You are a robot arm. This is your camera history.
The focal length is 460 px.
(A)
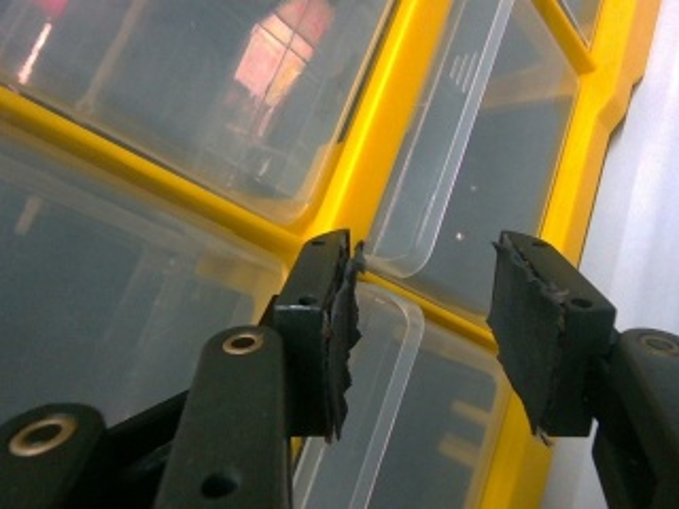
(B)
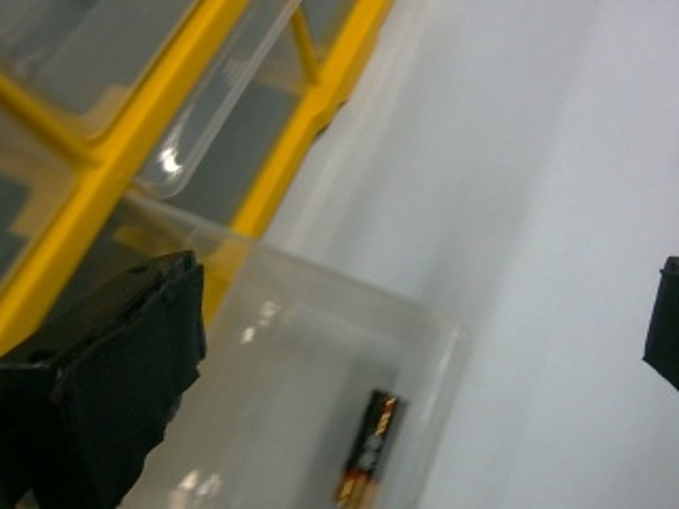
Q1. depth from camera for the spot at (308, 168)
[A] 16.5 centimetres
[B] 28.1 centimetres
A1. [B]

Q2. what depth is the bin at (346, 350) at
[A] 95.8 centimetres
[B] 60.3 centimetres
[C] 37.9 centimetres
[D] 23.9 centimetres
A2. [D]

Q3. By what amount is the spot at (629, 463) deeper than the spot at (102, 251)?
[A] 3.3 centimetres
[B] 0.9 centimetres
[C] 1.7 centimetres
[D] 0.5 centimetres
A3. [A]

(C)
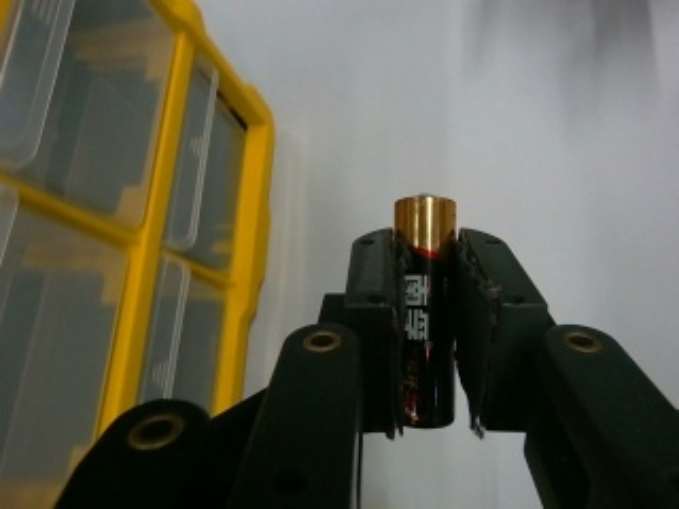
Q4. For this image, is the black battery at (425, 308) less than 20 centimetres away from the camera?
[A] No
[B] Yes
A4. [B]

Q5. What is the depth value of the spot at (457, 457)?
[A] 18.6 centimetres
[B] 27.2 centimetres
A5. [B]

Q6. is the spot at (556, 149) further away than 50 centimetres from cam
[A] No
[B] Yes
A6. [A]

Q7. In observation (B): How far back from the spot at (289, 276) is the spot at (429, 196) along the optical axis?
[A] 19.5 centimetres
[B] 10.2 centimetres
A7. [B]

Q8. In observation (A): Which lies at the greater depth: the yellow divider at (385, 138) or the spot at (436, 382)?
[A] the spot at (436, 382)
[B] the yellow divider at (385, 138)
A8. [A]

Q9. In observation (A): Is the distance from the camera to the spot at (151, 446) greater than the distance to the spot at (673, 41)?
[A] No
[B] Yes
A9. [A]

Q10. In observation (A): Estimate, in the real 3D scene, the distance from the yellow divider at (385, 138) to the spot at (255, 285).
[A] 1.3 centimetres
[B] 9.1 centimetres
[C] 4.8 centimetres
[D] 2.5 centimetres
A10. [C]

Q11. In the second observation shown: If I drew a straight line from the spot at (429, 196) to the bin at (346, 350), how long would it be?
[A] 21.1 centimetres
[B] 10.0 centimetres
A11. [B]

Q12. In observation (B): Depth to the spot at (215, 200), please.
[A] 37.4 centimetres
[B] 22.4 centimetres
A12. [B]

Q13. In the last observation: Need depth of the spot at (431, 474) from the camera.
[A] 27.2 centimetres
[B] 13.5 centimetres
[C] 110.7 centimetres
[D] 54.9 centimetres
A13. [A]

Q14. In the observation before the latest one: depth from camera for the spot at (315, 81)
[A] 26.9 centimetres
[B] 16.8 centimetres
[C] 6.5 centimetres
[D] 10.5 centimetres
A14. [A]

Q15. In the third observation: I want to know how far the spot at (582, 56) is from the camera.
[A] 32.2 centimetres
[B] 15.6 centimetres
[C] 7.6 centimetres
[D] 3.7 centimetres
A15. [A]

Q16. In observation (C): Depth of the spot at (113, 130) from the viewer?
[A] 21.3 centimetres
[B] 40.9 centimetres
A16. [A]

